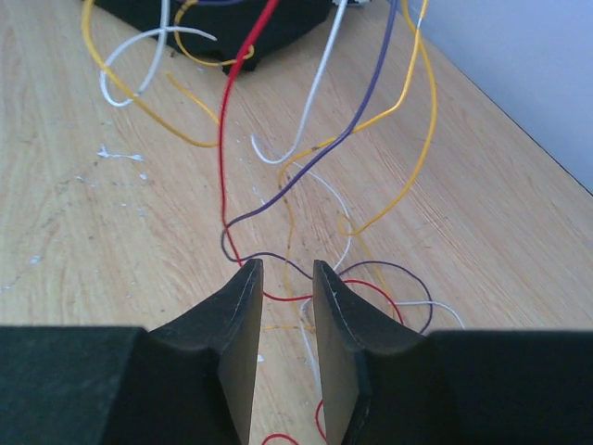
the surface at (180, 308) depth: 274 mm
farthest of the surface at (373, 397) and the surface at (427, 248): the surface at (427, 248)
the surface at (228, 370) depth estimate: 78 mm
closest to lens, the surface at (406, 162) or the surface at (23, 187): the surface at (23, 187)
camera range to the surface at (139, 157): 342 mm
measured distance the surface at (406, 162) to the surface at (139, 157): 285 mm
